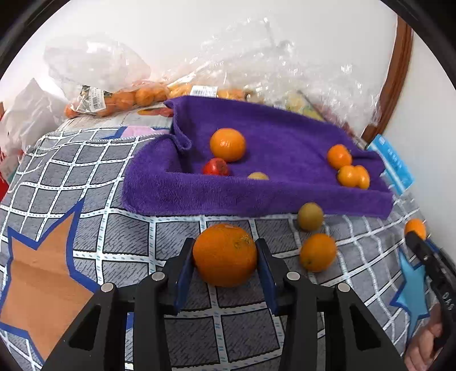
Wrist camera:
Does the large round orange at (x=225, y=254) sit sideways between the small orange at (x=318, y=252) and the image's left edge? Yes.
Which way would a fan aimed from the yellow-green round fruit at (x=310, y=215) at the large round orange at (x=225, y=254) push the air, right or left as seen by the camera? Left.
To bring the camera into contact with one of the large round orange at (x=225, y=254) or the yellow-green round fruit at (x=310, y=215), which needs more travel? The yellow-green round fruit.
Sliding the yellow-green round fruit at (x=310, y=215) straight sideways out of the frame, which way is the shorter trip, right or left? Right.
